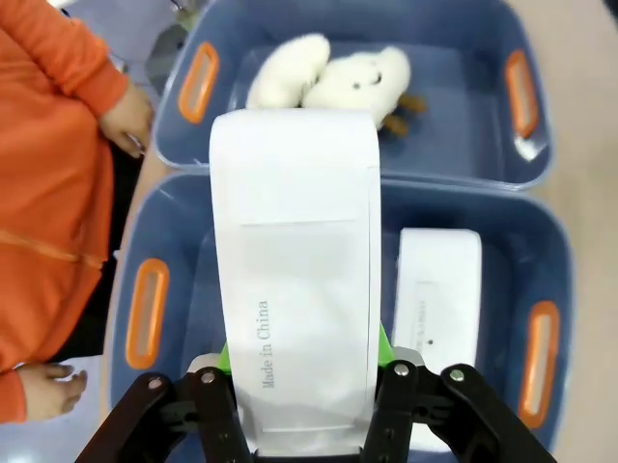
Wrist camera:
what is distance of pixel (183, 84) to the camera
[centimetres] Roughly 26.2 cm
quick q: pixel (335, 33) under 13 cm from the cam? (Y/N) N
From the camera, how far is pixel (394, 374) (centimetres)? Roughly 10.2 cm
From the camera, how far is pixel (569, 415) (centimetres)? Roughly 21.3 cm
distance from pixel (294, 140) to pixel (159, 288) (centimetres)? Roughly 19.7 cm
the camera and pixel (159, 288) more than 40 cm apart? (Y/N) N
